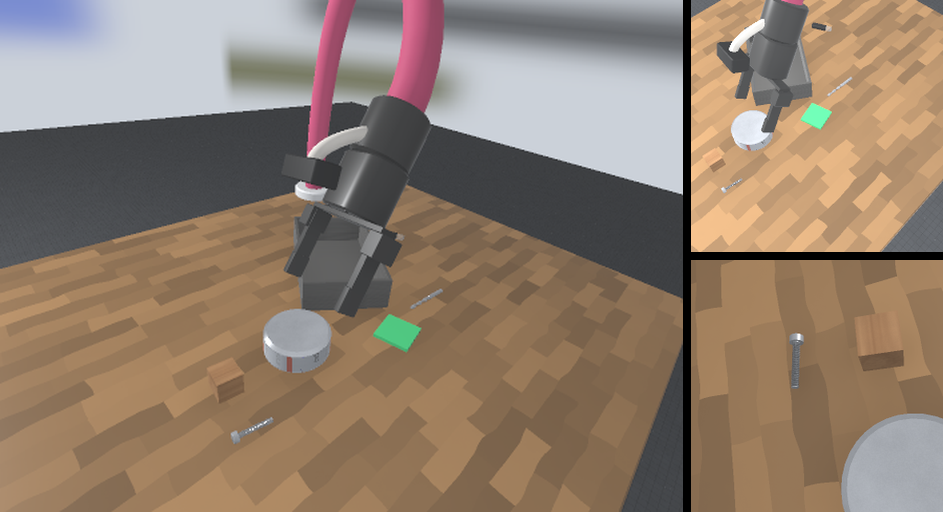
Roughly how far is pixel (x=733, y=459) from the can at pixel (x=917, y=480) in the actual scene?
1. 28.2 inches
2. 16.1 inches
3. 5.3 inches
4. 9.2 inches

3

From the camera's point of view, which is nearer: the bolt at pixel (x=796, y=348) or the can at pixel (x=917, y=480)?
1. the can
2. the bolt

1

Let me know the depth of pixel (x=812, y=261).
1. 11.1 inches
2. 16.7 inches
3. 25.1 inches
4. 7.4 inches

1

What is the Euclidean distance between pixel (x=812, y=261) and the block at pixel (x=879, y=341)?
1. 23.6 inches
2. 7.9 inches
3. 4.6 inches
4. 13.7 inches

3

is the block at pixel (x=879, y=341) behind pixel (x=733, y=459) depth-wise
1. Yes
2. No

2

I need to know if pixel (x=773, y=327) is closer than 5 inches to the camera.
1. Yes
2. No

2

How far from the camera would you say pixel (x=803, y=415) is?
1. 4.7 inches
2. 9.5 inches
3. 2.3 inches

2

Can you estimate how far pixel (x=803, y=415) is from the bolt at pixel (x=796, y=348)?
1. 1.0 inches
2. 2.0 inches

2

